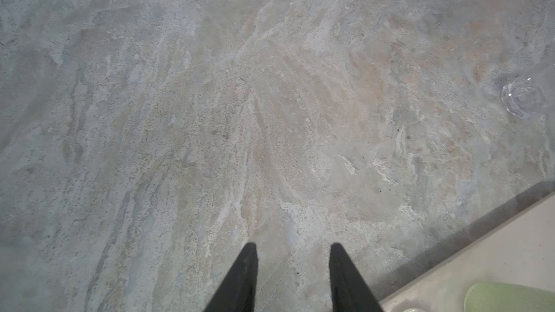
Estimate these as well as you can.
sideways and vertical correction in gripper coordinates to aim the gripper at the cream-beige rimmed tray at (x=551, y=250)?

Right: 27.8 cm and down: 13.0 cm.

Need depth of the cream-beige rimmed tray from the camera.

23.8 cm.

